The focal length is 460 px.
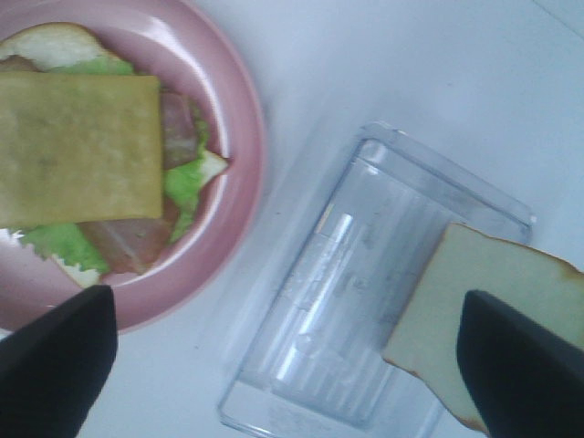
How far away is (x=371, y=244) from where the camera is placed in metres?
0.319

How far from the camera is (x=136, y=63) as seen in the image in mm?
275

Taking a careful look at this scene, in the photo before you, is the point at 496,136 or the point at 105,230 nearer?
the point at 105,230

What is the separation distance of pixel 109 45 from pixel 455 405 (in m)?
0.284

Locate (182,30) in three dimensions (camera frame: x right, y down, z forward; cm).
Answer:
(-6.4, -10.1, 27.0)

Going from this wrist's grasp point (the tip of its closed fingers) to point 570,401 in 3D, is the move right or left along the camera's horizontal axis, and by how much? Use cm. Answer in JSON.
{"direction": "right", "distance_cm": 4.8}

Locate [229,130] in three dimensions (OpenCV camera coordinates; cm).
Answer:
(-4.0, -4.6, 28.7)

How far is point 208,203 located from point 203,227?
0.016 metres

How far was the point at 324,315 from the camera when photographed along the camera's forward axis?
317mm

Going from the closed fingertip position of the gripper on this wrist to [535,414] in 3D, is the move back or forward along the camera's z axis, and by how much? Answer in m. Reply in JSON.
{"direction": "back", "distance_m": 0.030}

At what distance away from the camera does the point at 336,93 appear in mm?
307

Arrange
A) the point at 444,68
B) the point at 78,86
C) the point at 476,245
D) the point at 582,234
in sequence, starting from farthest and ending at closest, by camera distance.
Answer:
the point at 582,234 > the point at 444,68 > the point at 476,245 > the point at 78,86

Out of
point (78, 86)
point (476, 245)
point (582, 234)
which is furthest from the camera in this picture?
point (582, 234)

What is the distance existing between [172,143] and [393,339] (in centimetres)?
19.9

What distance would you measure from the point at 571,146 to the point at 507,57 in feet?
0.278

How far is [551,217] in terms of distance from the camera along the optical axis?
347 mm

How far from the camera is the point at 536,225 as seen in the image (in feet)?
1.134

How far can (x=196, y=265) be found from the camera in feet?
0.933

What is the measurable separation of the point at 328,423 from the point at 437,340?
0.338ft

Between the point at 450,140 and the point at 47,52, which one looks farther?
the point at 450,140

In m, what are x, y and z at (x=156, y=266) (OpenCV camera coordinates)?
(-0.085, 0.040, 0.288)

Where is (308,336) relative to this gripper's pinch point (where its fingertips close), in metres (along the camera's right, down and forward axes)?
(0.011, 0.061, 0.195)

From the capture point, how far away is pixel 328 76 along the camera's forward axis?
30.5cm

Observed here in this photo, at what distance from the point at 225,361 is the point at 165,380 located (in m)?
0.040

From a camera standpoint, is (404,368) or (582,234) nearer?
(404,368)

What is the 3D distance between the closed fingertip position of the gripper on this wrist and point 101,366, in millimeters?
48

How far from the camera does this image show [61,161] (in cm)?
24.8
